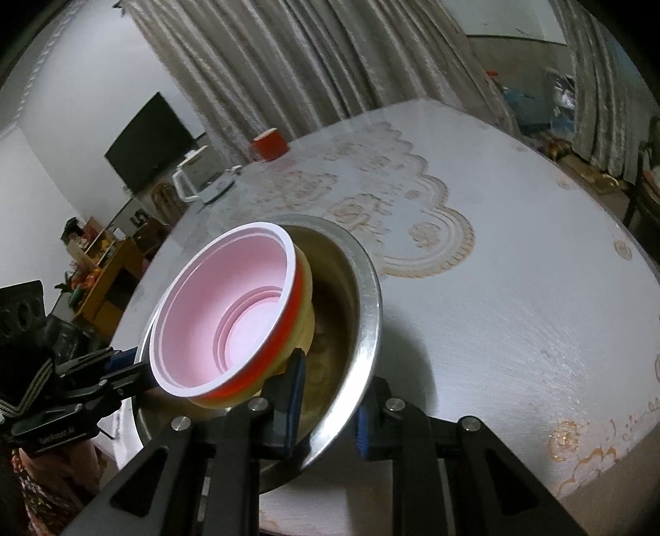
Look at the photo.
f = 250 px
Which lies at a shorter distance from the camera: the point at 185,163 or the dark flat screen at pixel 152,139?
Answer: point at 185,163
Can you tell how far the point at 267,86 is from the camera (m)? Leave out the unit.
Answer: 1.335
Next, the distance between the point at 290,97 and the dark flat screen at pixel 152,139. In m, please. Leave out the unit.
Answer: 1.310
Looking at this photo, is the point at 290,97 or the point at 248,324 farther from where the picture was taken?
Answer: point at 290,97
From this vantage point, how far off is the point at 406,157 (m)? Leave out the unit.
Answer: 0.373
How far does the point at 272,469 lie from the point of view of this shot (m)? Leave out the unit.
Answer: 0.079
